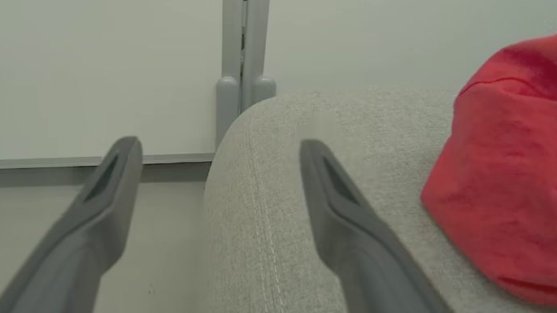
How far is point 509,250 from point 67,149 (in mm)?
688

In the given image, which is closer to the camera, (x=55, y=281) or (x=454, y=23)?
(x=55, y=281)

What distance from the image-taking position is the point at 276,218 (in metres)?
0.251

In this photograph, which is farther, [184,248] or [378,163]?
[184,248]

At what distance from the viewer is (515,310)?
185 mm

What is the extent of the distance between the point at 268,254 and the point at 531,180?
0.127 metres

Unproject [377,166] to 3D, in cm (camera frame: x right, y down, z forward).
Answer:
(6.1, 0.6, 27.0)

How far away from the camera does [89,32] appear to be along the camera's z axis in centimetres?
57.7

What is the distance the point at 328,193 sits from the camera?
0.302 ft

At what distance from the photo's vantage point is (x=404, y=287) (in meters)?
0.073

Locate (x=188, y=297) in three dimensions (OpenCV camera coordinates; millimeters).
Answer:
(-129, 201, 572)

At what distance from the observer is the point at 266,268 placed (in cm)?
22.6

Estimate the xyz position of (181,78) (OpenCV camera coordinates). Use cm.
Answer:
(-16.4, -13.2, 65.7)

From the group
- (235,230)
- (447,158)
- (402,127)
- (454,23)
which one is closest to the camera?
(447,158)

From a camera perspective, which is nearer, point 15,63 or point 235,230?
point 235,230

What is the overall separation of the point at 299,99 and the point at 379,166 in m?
0.128

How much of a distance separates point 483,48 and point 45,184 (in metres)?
0.851

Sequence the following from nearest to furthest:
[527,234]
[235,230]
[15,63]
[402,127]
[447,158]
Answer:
[527,234] < [447,158] < [235,230] < [402,127] < [15,63]

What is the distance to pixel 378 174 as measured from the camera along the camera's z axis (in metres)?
0.263

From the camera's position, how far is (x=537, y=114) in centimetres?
18.0

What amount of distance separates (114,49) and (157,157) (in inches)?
8.62

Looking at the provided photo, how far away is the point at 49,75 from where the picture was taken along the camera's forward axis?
1.961ft

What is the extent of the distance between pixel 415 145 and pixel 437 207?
77mm
